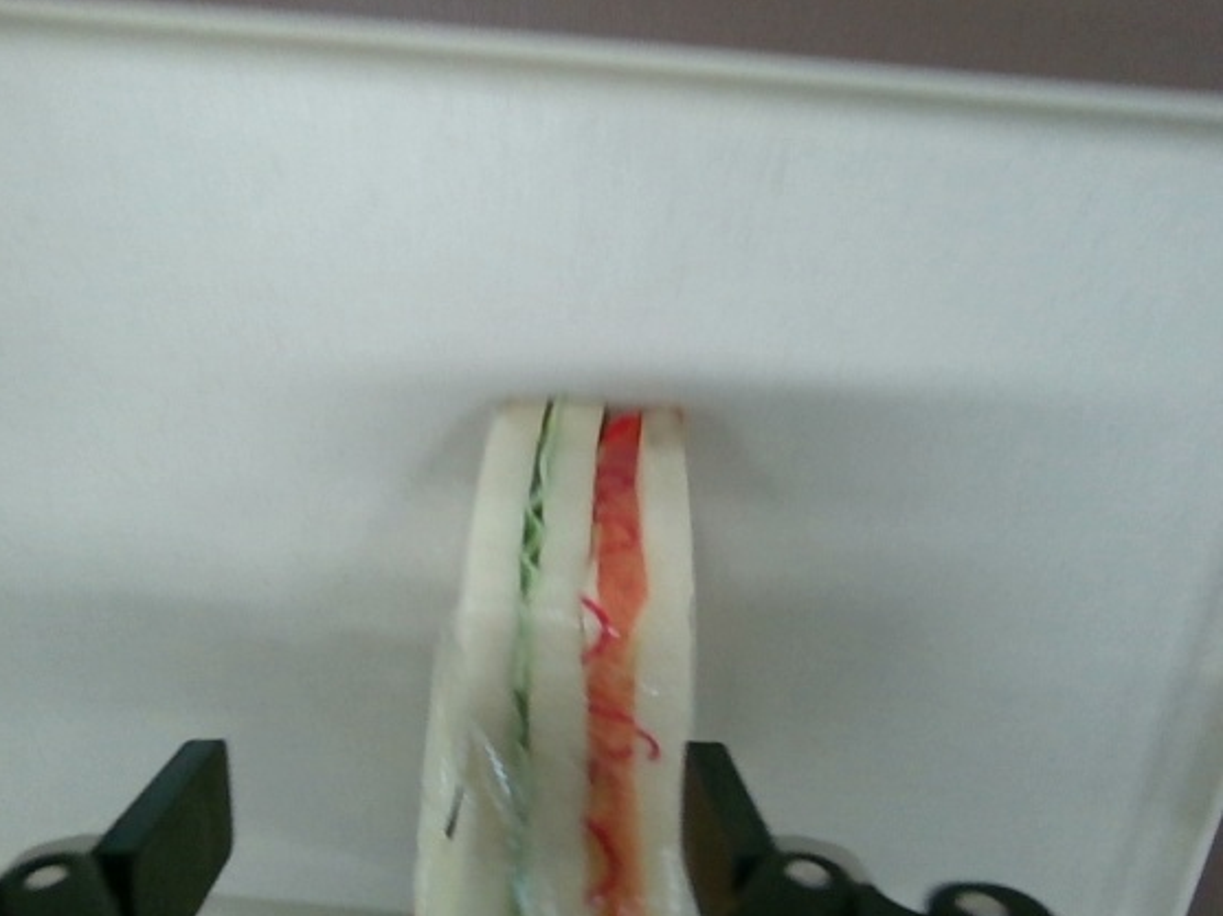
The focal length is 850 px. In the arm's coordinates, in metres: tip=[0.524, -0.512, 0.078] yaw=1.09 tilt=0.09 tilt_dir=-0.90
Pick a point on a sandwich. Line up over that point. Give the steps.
Sandwich: pixel (565, 695)
Where the gripper would land: (463, 760)
Error right in the image ≈ 0.020 m
Error up in the image ≈ 0.014 m
Image right, in the arm's axes = (cos(yaw), sin(yaw)) = (cos(1.09), sin(1.09)) = (0.462, 0.887)
Image up, in the arm's axes = (-sin(yaw), cos(yaw)) = (-0.887, 0.462)
Move = error right × image right + error up × image up = 0.020 × (0.462, 0.887) + 0.014 × (-0.887, 0.462) = (-0.003, 0.024) m
Goal = tip + move = (0.524, -0.512) + (-0.003, 0.024) = (0.521, -0.488) m
Distance to move = √((-0.003)² + 0.024²) = 0.024 m
Lined up before the move (within 0.02 m)? 0.024 ≥ 0.02, so no
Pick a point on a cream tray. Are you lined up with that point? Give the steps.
Cream tray: pixel (148, 392)
Where the gripper would land: (463, 760)
Error right in the image ≈ -0.089 m
Error up in the image ≈ 0.062 m
Image right, in the arm's axes = (cos(yaw), sin(yaw)) = (cos(1.09), sin(1.09)) = (0.462, 0.887)
Image up, in the arm's axes = (-sin(yaw), cos(yaw)) = (-0.887, 0.462)
Move = error right × image right + error up × image up = -0.089 × (0.462, 0.887) + 0.062 × (-0.887, 0.462) = (-0.096, -0.050) m
Goal = tip + move = (0.524, -0.512) + (-0.096, -0.050) = (0.428, -0.562) m
Distance to move = √((-0.096)² + (-0.050)²) = 0.108 m
Lined up (within 0.02 m)? 0.108 ≥ 0.02, so no
